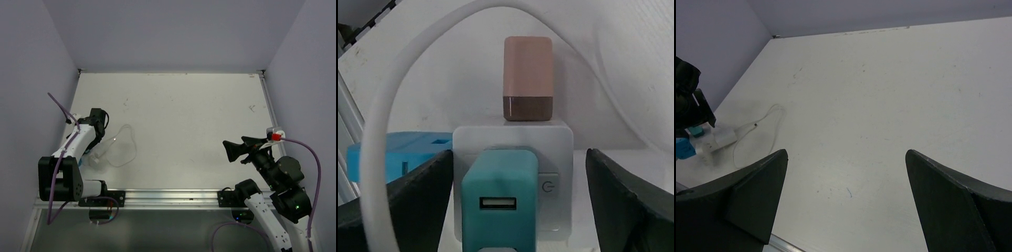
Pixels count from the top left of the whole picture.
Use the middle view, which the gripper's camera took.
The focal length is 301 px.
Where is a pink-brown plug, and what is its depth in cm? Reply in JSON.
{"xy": [528, 77], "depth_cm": 15.4}
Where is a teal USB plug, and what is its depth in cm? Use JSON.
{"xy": [499, 207], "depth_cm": 10.4}
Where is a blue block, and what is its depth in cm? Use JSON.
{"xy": [395, 157], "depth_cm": 14.8}
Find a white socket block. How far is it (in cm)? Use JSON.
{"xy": [552, 150], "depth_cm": 13.4}
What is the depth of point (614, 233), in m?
0.097
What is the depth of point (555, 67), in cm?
21.2
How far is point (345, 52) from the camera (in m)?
0.286
